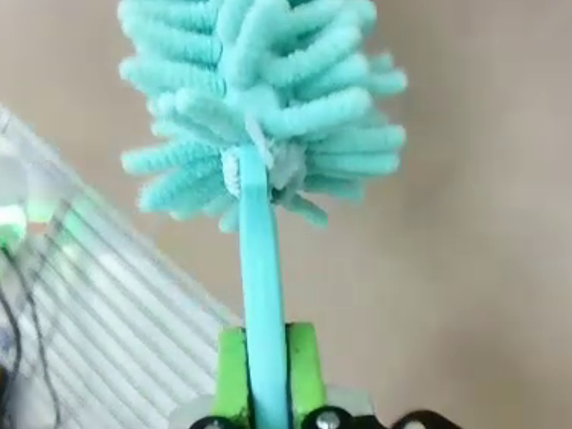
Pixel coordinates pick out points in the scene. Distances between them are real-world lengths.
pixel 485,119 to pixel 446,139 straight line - 32 mm
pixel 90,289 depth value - 687 mm
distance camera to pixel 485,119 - 368 mm
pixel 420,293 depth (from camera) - 384 mm
